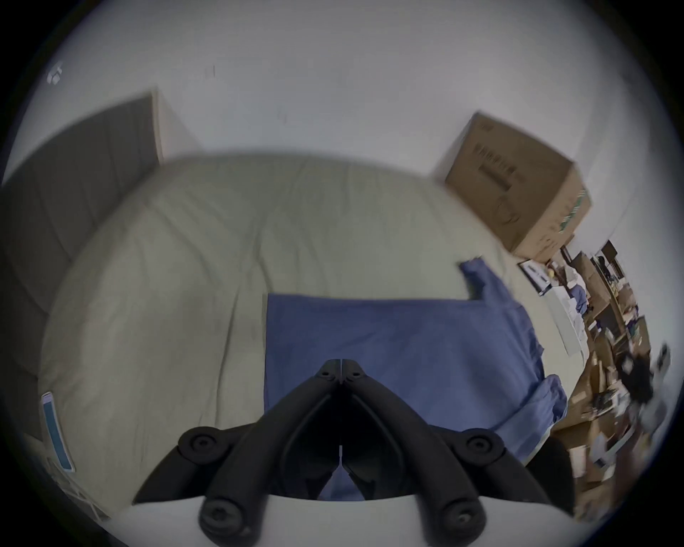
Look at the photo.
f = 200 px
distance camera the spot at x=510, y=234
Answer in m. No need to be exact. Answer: 0.65
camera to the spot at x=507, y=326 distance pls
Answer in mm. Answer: 367
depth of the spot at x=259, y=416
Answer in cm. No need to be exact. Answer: 19
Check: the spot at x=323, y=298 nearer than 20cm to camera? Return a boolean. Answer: False
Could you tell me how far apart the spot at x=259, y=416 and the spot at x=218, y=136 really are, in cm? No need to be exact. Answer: 99
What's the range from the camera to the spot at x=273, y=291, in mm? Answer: 303
